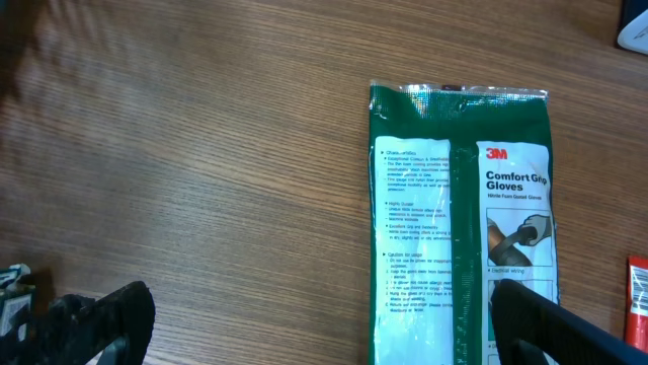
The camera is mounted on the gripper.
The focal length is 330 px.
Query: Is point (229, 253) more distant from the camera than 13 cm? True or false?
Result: True
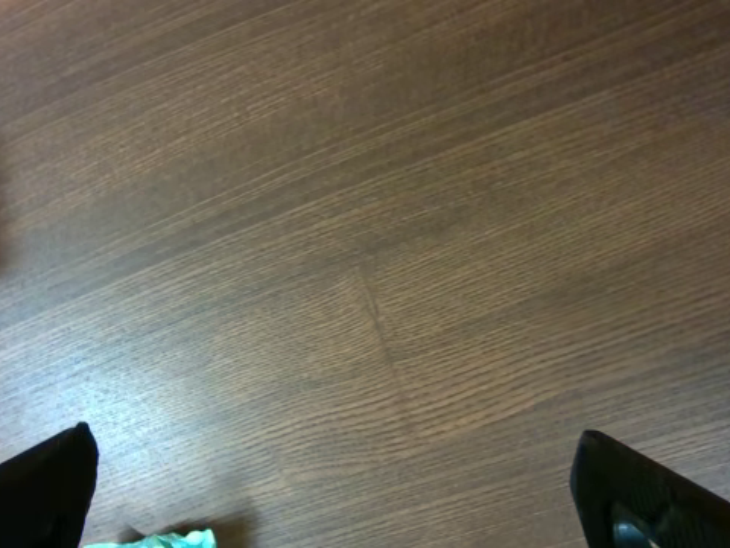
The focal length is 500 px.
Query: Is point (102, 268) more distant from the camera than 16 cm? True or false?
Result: True
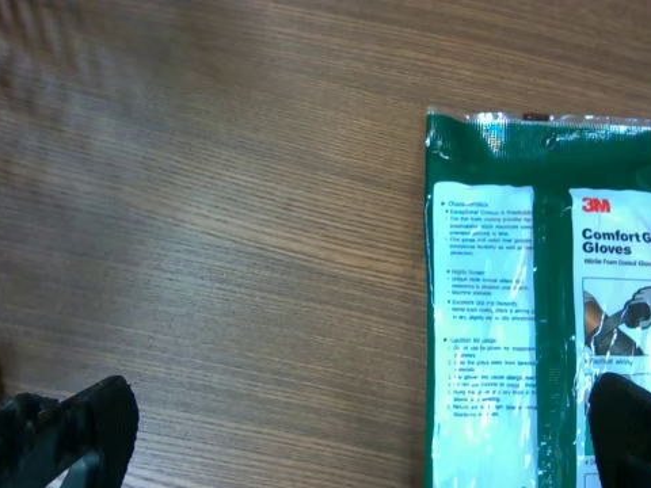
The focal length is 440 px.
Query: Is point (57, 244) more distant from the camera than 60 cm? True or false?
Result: False
